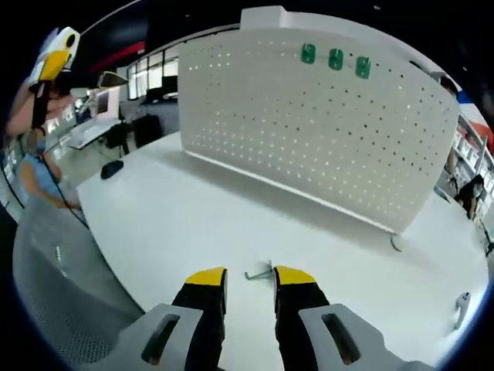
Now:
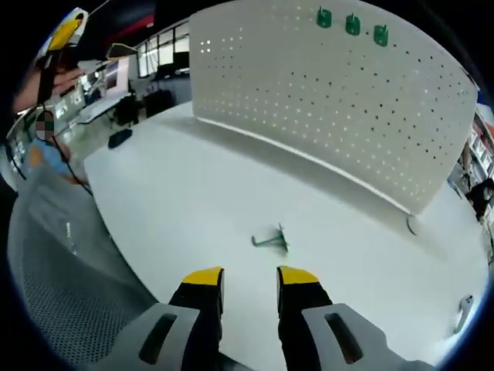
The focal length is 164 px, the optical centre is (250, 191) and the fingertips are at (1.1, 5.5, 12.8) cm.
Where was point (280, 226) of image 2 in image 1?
[269, 261]
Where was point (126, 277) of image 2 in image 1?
[125, 305]
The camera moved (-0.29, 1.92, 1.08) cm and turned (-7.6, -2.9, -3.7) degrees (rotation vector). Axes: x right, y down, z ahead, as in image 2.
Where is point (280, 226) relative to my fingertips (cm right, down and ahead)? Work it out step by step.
Match in image 1: (269, 261)
Lens distortion: small
Corrected for the turn = (269, 261) rotated by (7.6, 2.9, 3.7) degrees = (273, 238)
Shift in y = 238 - 226 = 12 px
Pixels from centre = 238 - 191 = 47 px
Depth = (focal length * move down - pixels from centre * move ahead) / shift = (164 * 1.92 - 47 * 1.08) / 12 = (314.88 - 50.76) / 12 = 264.12 / 12 = 22.0 cm
Right of the camera ≈ 4.2 cm
Down from the camera ≈ 4.7 cm
Offset = (right, down, depth) - fingertips = (4.2, 4.7, 22.0) - (1.1, 5.5, 12.8) = (3.1, -0.8, 9.2) cm
Would closing now pinch that exact spot? no
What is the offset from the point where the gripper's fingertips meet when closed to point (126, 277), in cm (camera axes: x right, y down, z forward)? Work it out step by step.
Match in image 1: (125, 305)
Lens distortion: too large to triangulate
Depth ≈ 15.2 cm
Right of the camera ≈ -16.9 cm
Down from the camera ≈ 11.6 cm
Offset = (right, down, depth) - fingertips = (-16.9, 11.6, 15.2) - (1.1, 5.5, 12.8) = (-18.0, 6.1, 2.4) cm
Would closing now pinch that exact spot? no
